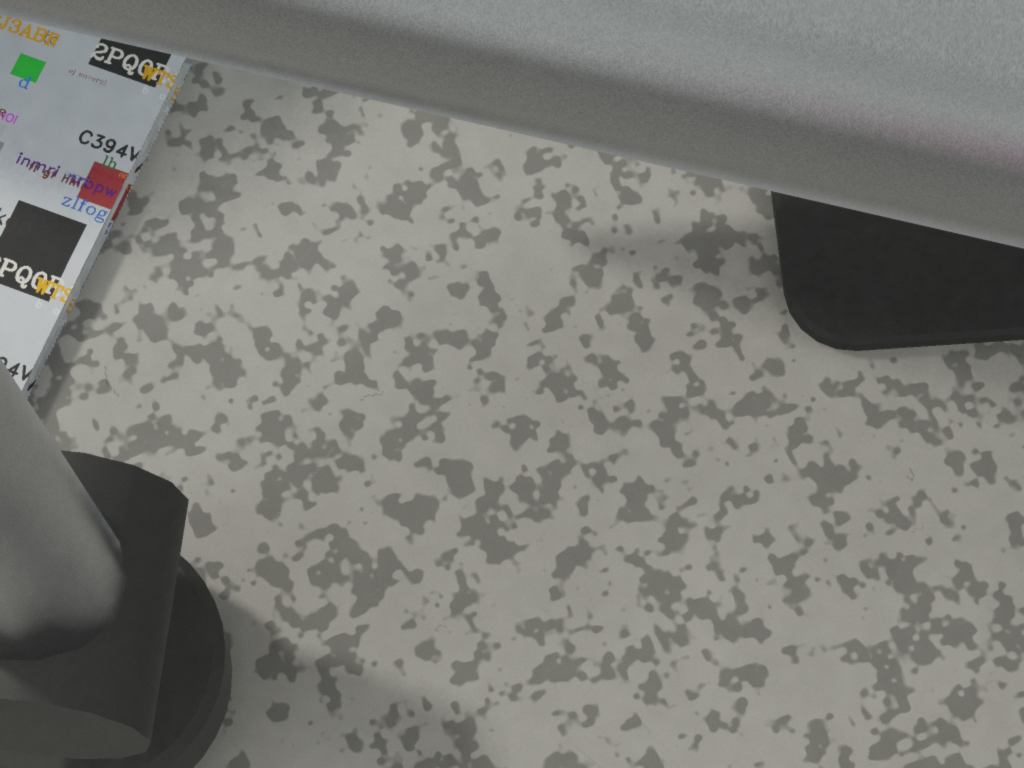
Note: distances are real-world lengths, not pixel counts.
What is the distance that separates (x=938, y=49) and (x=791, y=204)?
1.950 feet

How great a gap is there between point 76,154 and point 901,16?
0.641 metres

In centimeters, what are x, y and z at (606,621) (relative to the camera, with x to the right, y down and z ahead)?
(3.5, 8.8, 93.8)

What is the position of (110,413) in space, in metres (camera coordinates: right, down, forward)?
(-0.153, 0.011, 0.967)

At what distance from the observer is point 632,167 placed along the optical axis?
1008 millimetres

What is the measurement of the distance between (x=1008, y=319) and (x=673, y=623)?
176mm

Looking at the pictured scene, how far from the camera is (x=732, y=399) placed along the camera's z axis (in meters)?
0.971

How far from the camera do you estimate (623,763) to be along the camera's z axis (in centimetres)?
91.9

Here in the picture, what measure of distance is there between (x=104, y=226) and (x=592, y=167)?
0.193 m

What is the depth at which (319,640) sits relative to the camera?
935 mm

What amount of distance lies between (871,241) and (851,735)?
0.636 ft

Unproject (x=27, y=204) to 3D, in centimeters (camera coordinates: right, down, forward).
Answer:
(-18.8, -7.0, 98.6)

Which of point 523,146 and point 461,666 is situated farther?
point 523,146

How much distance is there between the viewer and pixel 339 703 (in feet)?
3.038

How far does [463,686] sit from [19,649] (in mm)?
199

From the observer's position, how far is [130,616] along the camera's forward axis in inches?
32.13

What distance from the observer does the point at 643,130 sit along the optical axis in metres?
0.408

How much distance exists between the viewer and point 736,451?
96.4 centimetres

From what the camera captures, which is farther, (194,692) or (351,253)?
(351,253)

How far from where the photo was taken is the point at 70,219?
0.984 m
